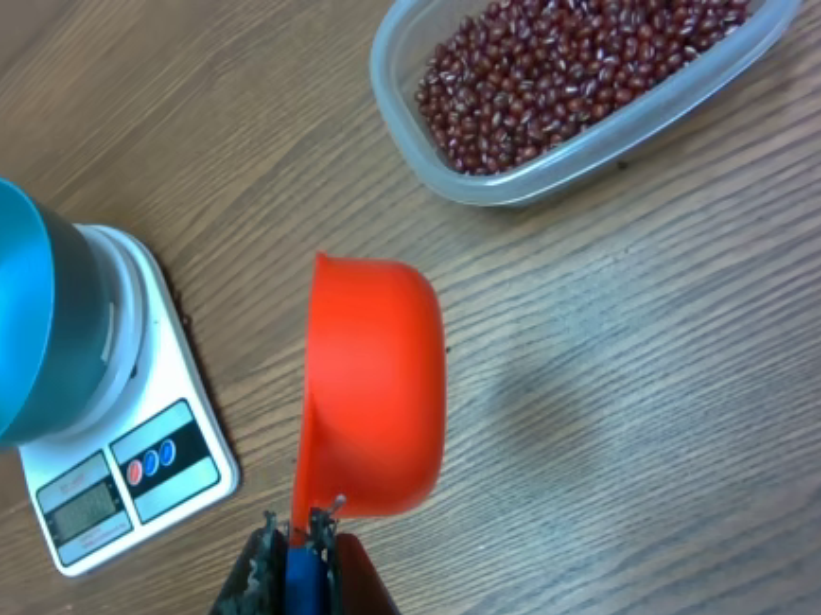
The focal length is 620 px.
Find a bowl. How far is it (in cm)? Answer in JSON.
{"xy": [581, 159], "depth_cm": 24.1}
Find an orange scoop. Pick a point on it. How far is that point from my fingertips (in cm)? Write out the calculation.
Where the fingertips would meet: pixel (320, 563), depth ≈ 9.5 cm
Orange scoop: pixel (371, 447), depth ≈ 11.9 cm
Forward = object depth - fingertip depth = 11.9 - 9.5 = 2.4 cm
Right of the fingertips ≈ 1.0 cm
Down from the fingertips ≈ -1.4 cm
Straight-line distance = √(forward² + right² + down²) = √(2.4² + 1.0² + (-1.4)²) = 3.0 cm
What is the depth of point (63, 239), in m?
0.335
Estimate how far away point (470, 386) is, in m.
0.315
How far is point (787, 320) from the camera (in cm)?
25.8
